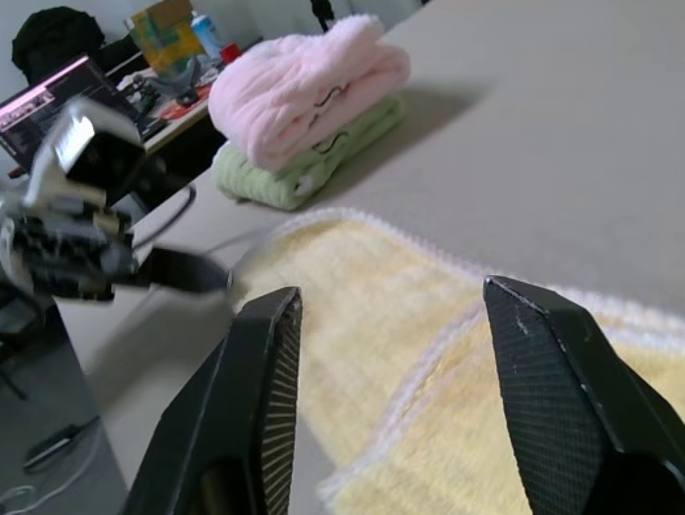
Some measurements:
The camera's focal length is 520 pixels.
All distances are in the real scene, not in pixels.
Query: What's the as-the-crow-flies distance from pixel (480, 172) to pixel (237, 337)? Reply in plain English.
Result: About 11.8 inches, straight-line.
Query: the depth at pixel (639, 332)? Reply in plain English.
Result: Somewhere near 7.6 inches.
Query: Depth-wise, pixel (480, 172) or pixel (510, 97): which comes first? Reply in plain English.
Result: I'd say pixel (480, 172).
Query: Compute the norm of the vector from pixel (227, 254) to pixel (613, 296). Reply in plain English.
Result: Somewhere around 11.9 inches.
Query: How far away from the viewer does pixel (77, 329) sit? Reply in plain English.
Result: 17.9 inches from the camera.
